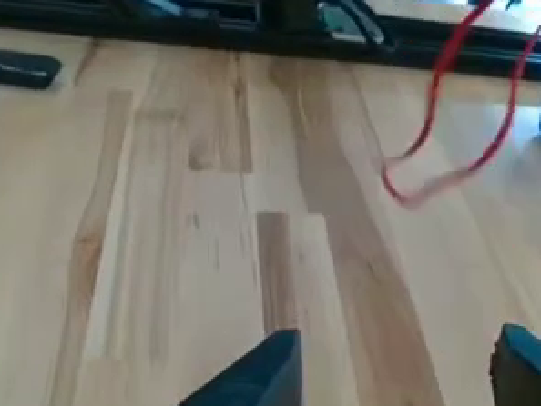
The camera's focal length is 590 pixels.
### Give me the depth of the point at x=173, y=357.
29.3 centimetres

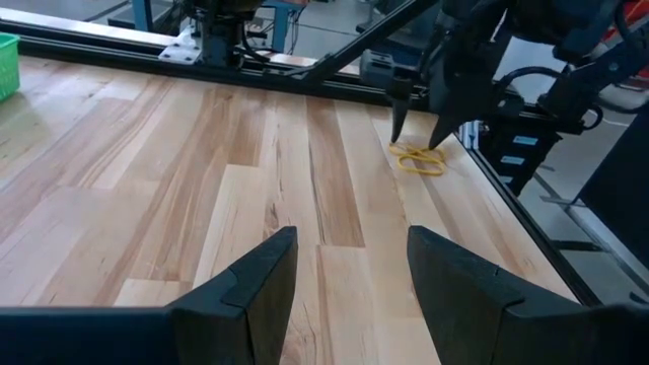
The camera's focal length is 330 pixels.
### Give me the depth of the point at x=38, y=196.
26.2 centimetres

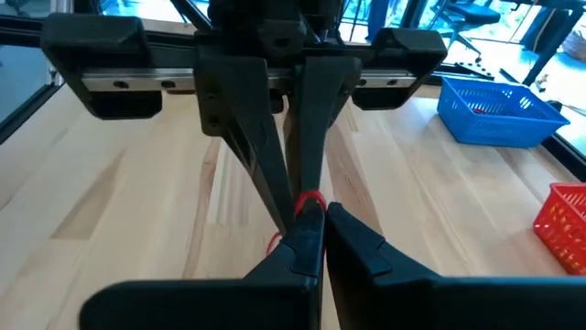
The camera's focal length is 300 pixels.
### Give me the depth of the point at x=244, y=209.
30.0 centimetres

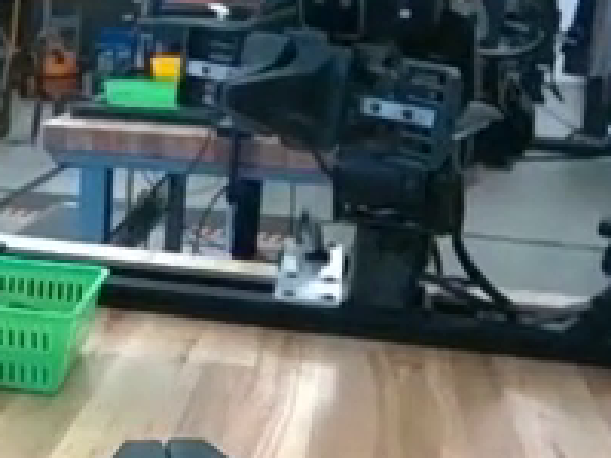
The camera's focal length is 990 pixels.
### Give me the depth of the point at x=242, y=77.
57.0 centimetres

